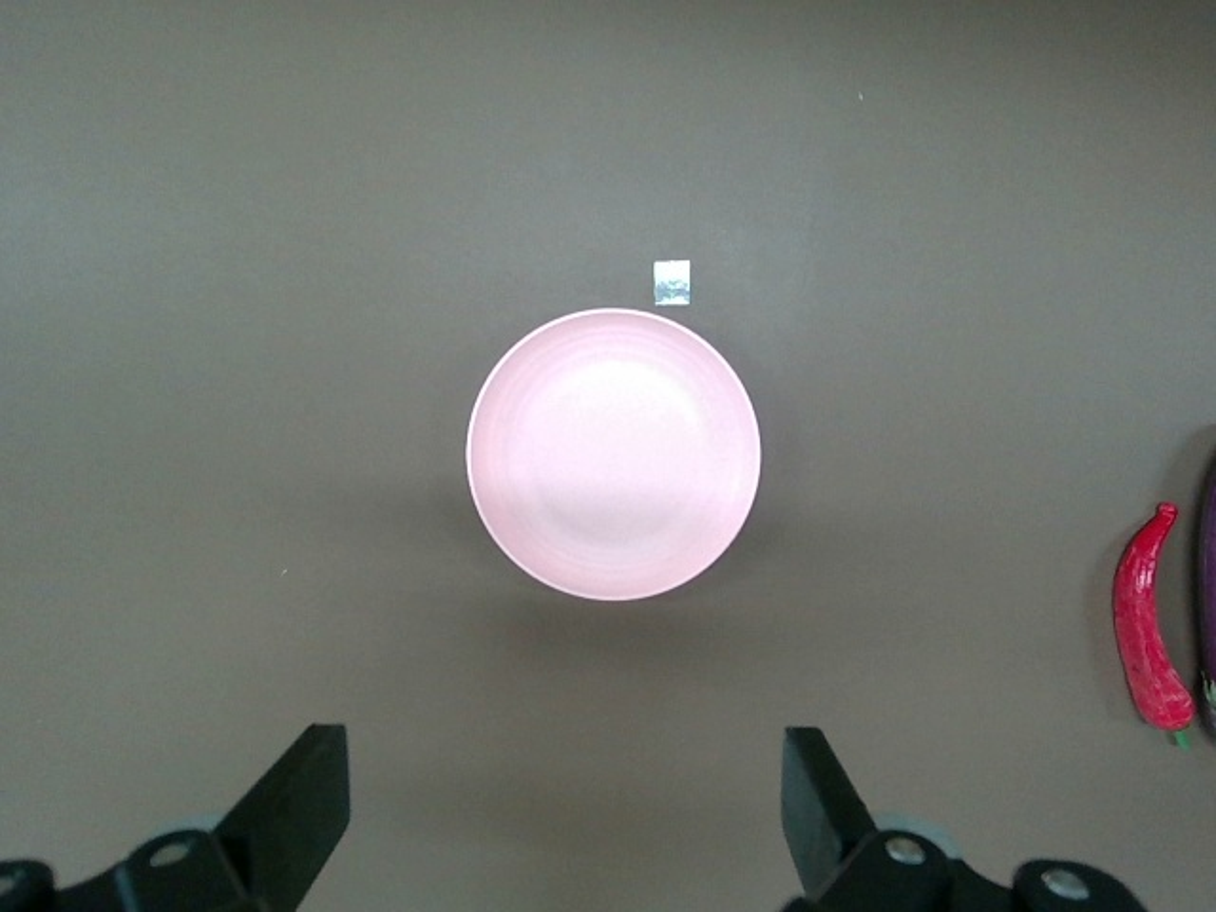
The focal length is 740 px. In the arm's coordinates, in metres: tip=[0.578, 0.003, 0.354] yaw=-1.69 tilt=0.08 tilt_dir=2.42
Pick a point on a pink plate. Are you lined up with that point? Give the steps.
Pink plate: at (614, 451)
Spot straight below the gripper: (621, 477)
Offset right in the image ~ -0.004 m
Offset up in the image ~ 0.018 m
Image right, in the arm's axes = (cos(yaw), sin(yaw)) = (cos(-1.69), sin(-1.69)) = (-0.119, -0.993)
Image up, in the arm's axes = (-sin(yaw), cos(yaw)) = (0.993, -0.119)
Move = offset right * image right + offset up * image up = -0.004 * (-0.119, -0.993) + 0.018 * (0.993, -0.119) = (0.018, 0.002) m
Target = tip + move = (0.578, 0.003) + (0.018, 0.002) = (0.596, 0.005) m
Distance to move = sqrt(0.018**2 + 0.002**2) = 0.018 m
Lined up (within 0.02 m)? 0.018 < 0.02, so yes
